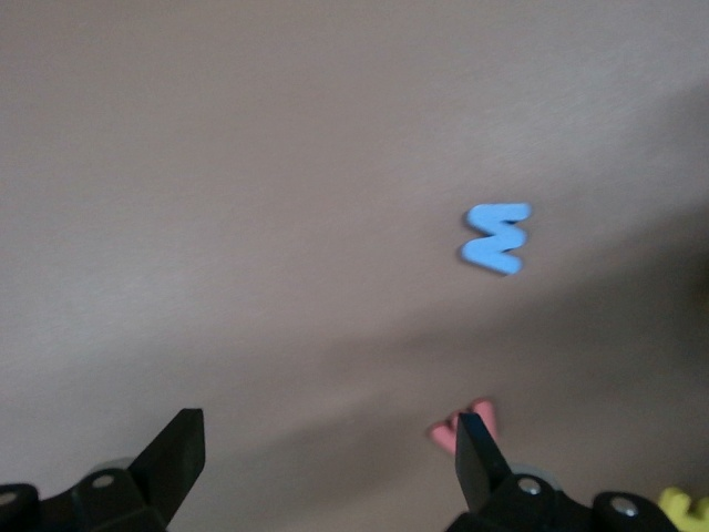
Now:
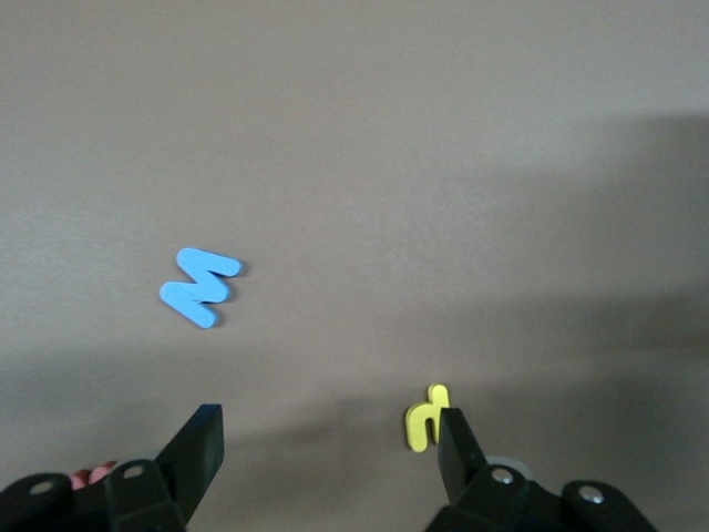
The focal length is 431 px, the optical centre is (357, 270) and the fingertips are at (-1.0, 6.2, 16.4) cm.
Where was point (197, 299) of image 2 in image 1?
[499, 249]
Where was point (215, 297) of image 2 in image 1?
[514, 243]
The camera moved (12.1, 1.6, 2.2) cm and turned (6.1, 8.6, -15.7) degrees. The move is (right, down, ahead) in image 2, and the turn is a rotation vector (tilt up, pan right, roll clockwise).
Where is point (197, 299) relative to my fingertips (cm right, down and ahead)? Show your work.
Same point in image 1: (499, 249)
Lens distortion: small
With the camera's turn undone = (499, 249) rotated by (-6.1, -8.6, 15.7) degrees = (426, 324)
Disparity in x = 426 − 197 = 229 px
Pixels from centre = 426 − 357 = 69 px
Depth = (focal length × move right − pixels from centre × move ahead) / disparity = (431 × 12.1 − 69 × 2.2) / 229 = (5215.1 − 151.8) / 229 = 5063.3 / 229 = 22.1 cm
Right of the camera = (x − centre x) × depth / focal length = (197 − 357) × 22.1 / 431 = -8.2 cm
Down from the camera = (y − centre y) × depth / focal length = (299 − 270) × 22.1 / 431 = 1.5 cm
Offset = (right, down, depth) − fingertips = (-8.2, 1.5, 22.1) − (-1.0, 6.2, 16.4) = (-7.2, -4.7, 5.7) cm
Would the fingertips close on that exact spot? no
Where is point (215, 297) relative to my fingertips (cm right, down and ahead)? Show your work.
Same point in image 1: (514, 243)
Lens distortion: small
With the camera's turn undone = (514, 243) rotated by (-6.1, -8.6, 15.7) degrees = (440, 322)
Disparity in x = 440 − 215 = 225 px
Pixels from centre = 440 − 357 = 83 px
Depth = (focal length × move right − pixels from centre × move ahead) / disparity = (431 × 12.1 − 83 × 2.2) / 225 = (5215.1 − 182.6) / 225 = 5032.5 / 225 = 22.4 cm
Right of the camera = (x − centre x) × depth / focal length = (215 − 357) × 22.4 / 431 = -7.4 cm
Down from the camera = (y − centre y) × depth / focal length = (297 − 270) × 22.4 / 431 = 1.4 cm
Offset = (right, down, depth) − fingertips = (-7.4, 1.4, 22.4) − (-1.0, 6.2, 16.4) = (-6.4, -4.8, 6.0) cm
Would the fingertips close on that exact spot? no
